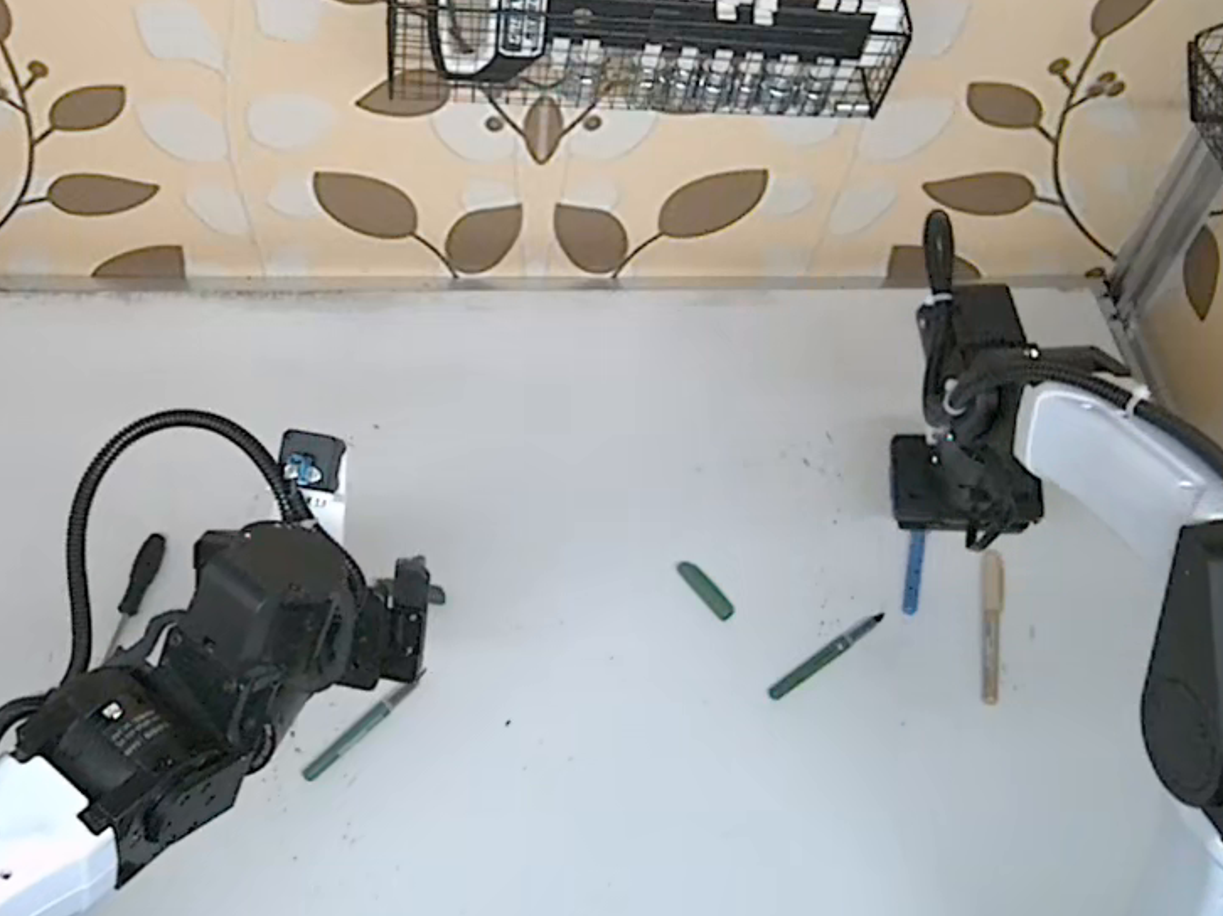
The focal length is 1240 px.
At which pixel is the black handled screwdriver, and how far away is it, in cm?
(132, 595), 99.8 cm
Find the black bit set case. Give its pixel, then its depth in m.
(669, 31), 0.846 m
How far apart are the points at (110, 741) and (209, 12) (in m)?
0.680
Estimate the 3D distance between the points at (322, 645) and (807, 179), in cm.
76.0
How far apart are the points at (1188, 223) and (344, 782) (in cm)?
93.0
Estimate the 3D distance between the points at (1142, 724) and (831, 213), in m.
0.701
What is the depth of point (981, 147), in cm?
112.6
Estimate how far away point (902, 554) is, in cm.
102.5
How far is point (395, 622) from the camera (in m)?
0.709
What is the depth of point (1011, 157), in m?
1.132
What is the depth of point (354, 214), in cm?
120.1
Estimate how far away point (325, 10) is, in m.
1.027
